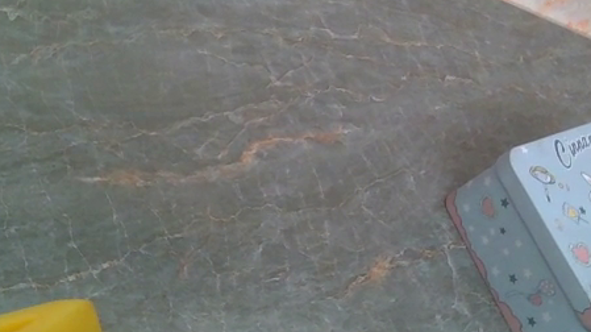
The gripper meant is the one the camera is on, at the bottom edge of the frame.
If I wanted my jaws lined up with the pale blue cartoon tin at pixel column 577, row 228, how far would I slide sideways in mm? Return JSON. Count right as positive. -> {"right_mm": 143}
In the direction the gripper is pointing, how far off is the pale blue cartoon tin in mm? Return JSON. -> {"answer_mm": 208}
